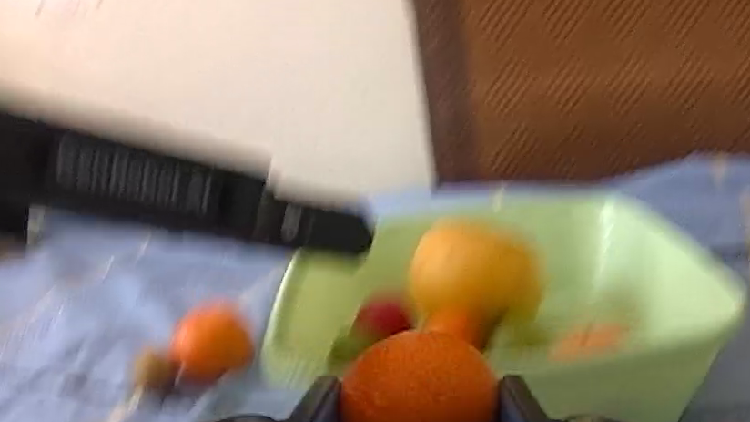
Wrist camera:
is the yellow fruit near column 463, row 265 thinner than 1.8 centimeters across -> No.
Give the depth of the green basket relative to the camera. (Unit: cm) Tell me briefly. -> Close to 34.2 centimeters.
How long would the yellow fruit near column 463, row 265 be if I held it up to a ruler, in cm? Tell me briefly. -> My estimate is 6.0 centimeters.
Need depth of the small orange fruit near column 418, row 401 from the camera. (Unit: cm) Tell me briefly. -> I'd estimate 13.2 centimeters.
